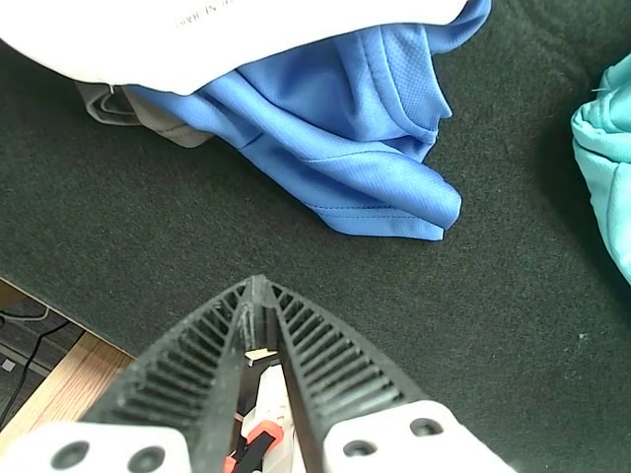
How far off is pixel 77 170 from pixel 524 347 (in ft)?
1.014

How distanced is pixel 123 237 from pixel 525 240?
25.3 cm

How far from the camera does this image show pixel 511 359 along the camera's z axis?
0.308m

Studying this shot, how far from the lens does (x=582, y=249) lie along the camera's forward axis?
0.287 metres

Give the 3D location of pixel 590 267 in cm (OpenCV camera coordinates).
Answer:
(18.4, 2.4, 28.9)

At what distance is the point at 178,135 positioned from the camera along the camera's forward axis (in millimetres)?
246

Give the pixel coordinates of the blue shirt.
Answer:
(345, 129)

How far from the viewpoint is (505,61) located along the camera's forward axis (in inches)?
10.35

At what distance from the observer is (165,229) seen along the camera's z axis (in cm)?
27.5

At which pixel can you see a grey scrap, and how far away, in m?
[149,118], 0.235 m

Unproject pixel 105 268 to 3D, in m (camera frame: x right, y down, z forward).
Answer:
(-0.126, 0.024, 0.285)

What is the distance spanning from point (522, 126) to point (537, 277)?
0.098m

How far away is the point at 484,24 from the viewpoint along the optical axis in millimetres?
257

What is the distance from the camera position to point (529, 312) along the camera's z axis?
30.0cm

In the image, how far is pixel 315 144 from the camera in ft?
0.720
